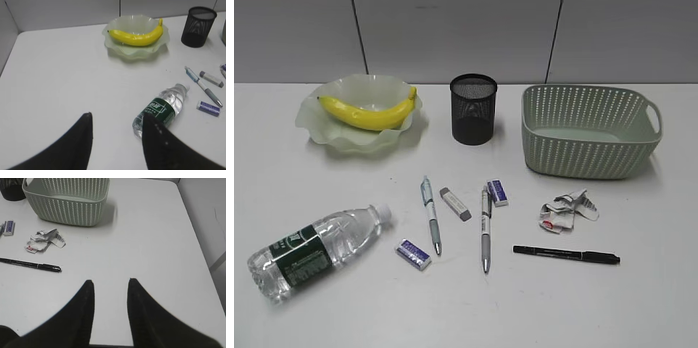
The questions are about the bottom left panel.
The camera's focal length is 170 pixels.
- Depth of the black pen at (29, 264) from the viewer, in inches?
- 14.8 in.
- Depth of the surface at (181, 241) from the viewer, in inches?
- 18.2 in.
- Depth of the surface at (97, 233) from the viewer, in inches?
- 18.0 in.
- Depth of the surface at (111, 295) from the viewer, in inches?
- 13.9 in.
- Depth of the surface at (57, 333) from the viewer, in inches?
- 2.4 in.
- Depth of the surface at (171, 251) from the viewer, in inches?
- 17.3 in.
